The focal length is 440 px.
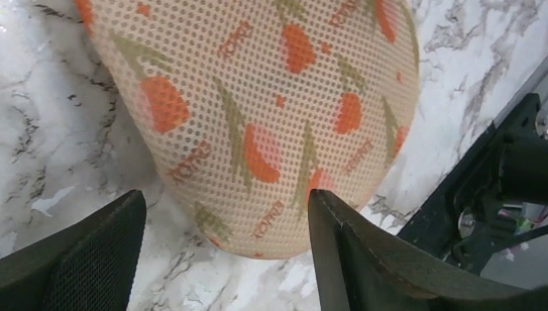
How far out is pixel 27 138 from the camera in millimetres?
166

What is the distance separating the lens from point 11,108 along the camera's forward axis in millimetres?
161

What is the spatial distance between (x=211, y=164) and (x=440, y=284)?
0.393 ft

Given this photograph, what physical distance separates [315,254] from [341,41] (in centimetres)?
12.1

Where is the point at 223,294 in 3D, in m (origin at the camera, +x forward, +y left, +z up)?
(0.242, 0.028, -0.076)

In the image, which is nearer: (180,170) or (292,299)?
(180,170)

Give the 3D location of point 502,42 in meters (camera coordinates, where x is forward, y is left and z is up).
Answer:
(0.434, -0.221, 0.110)

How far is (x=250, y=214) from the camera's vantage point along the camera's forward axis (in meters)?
0.193

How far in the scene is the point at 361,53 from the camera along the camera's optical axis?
0.737 feet

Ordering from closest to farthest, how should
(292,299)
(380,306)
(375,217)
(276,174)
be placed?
(380,306)
(276,174)
(292,299)
(375,217)

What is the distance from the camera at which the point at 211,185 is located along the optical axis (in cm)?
17.8

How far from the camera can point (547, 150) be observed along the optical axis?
0.407m

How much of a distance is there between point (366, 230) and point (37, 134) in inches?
5.31

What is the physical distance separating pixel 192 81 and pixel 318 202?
2.88 inches

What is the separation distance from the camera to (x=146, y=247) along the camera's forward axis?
0.678 feet

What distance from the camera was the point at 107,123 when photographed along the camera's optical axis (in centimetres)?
18.7

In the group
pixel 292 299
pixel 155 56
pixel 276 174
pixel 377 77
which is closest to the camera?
pixel 155 56

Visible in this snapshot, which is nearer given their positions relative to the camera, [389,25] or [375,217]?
[389,25]

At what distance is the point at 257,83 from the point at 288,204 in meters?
0.059

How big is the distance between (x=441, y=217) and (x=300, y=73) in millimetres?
249

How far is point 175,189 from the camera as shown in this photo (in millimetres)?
175

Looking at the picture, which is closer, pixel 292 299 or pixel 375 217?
pixel 292 299

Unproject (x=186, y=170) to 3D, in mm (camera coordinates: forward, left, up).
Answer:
(172, 35, -6)
